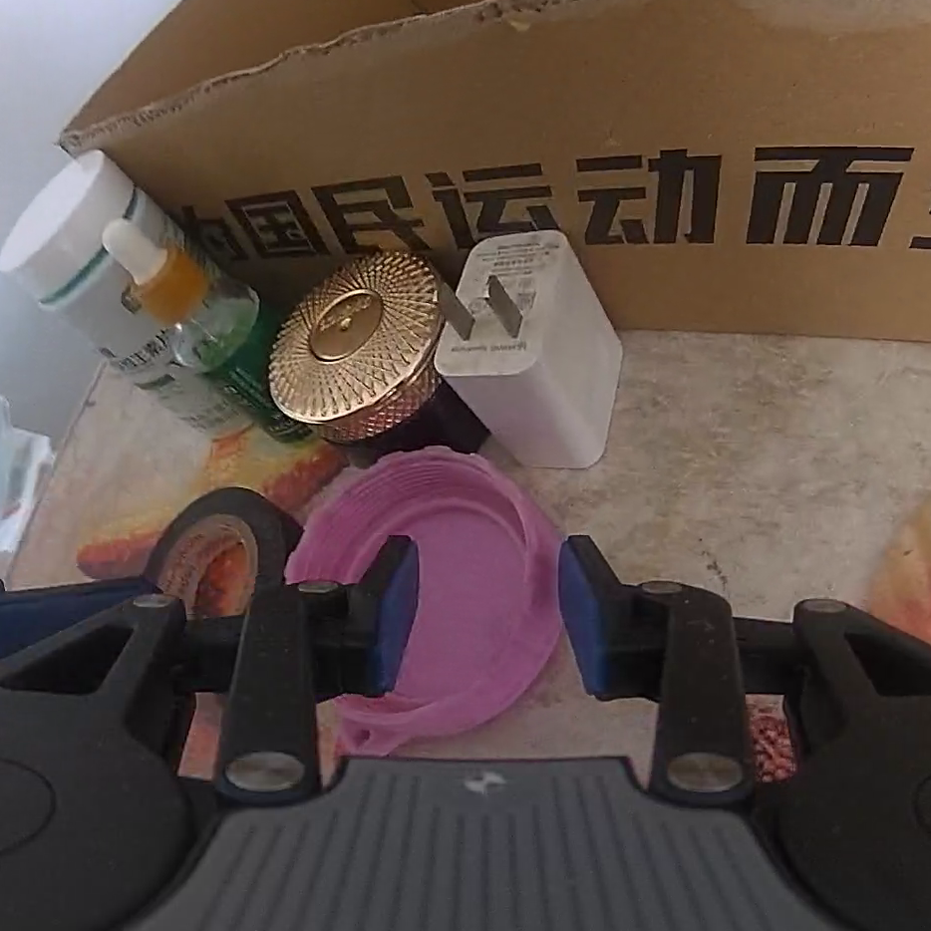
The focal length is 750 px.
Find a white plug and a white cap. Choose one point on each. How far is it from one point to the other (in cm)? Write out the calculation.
White plug: at (532, 352), depth ≈ 16.3 cm
White cap: at (56, 235), depth ≈ 19.1 cm
Offset across the image ≈ 14.1 cm
Depth offset = 19.1 - 16.3 = 2.8 cm
Distance = √(offset across the image² + depth offset²) = √(14.1² + 2.8²) = 14.4 cm
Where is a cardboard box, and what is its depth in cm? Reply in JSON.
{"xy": [820, 51], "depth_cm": 11.0}
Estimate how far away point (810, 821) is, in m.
0.048
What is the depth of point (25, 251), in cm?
19.6
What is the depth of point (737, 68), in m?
0.120
